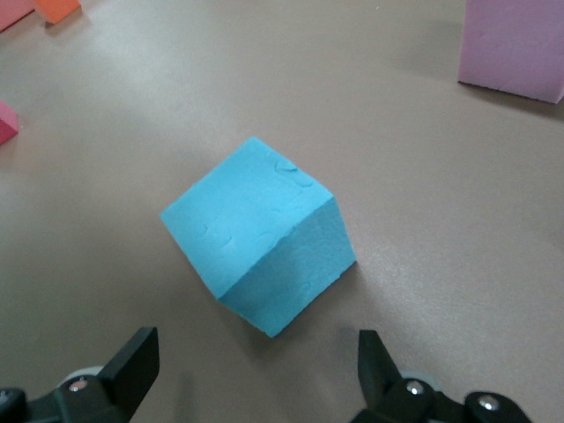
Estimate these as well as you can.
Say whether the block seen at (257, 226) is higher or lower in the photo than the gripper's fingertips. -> The block seen at (257, 226) is higher in the photo.
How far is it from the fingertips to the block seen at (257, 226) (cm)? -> Distance is 5.9 cm.
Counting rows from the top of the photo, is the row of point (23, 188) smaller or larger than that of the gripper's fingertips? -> The row number is smaller for point (23, 188).
